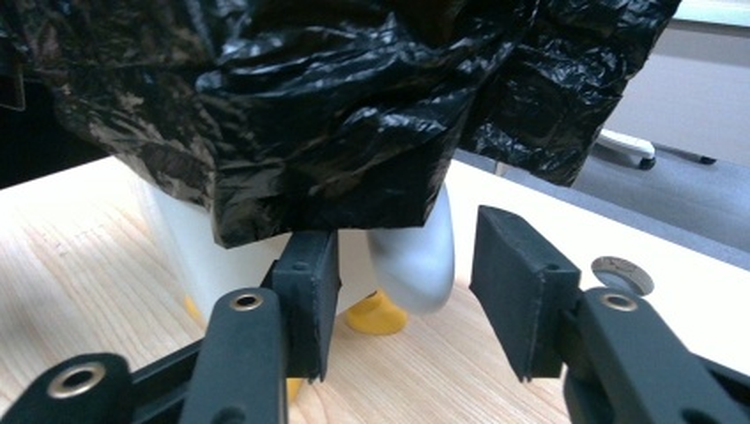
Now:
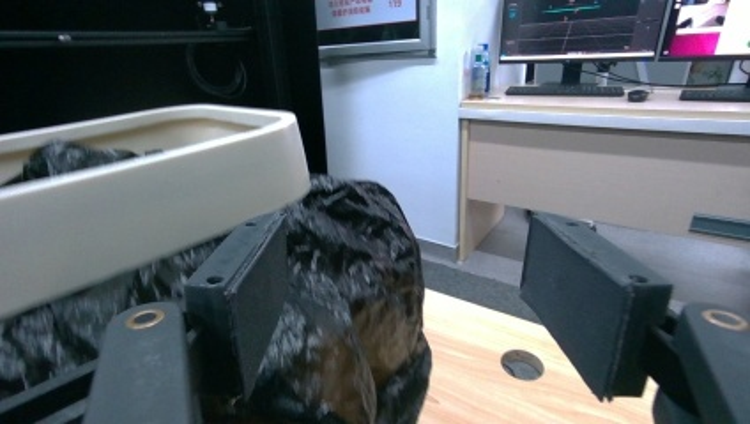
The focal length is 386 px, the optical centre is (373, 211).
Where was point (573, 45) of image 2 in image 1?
out of view
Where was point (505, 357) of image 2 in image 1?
[594, 264]
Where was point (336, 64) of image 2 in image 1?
out of view
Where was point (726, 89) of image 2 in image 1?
out of view
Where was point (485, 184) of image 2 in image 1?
hidden
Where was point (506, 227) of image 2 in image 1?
hidden
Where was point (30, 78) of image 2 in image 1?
out of view
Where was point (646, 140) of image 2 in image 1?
out of view
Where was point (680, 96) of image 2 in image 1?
out of view
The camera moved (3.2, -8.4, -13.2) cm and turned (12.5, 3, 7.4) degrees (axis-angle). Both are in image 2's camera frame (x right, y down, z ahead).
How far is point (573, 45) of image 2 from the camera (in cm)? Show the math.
In image 1: out of view, so can't triangulate
Depth by eye ≈ 155.7 cm
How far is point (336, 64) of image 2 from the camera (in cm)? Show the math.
In image 1: out of view, so can't triangulate
Depth by eye ≈ 177.9 cm
